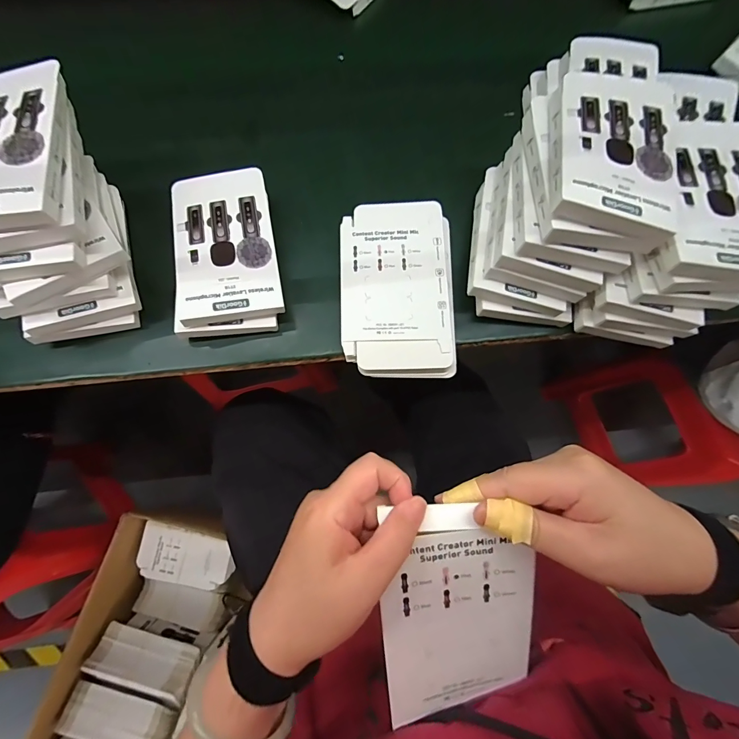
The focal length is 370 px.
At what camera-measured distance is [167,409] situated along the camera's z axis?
3.402 feet

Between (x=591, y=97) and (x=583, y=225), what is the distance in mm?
130

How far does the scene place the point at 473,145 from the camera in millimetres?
469

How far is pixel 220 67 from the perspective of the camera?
0.458 metres

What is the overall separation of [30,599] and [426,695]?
117.1 centimetres

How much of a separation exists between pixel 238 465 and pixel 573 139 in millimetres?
509

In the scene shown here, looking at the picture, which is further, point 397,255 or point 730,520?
point 397,255

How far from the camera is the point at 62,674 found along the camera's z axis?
0.743m

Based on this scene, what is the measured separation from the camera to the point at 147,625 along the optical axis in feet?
2.919

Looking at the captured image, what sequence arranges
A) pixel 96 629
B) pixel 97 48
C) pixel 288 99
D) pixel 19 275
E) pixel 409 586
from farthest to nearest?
1. pixel 96 629
2. pixel 288 99
3. pixel 97 48
4. pixel 19 275
5. pixel 409 586

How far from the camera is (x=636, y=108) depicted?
13.12 inches

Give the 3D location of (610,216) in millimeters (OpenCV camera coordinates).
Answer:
(196, -124, 300)

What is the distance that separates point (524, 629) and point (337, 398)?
489 mm

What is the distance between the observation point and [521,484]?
0.218 meters

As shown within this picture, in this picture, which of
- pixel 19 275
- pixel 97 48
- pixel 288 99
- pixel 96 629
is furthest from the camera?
pixel 96 629

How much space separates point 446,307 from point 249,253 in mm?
215

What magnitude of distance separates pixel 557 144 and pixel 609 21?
0.435m

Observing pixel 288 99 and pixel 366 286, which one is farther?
pixel 288 99

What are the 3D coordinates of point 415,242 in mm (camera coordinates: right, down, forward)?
(51, -143, 414)

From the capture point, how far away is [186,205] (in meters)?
0.401

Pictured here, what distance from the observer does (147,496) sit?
1039 millimetres

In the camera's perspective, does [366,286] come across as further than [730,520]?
Yes

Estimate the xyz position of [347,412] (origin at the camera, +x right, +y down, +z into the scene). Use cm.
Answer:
(-4.2, 8.2, 70.1)
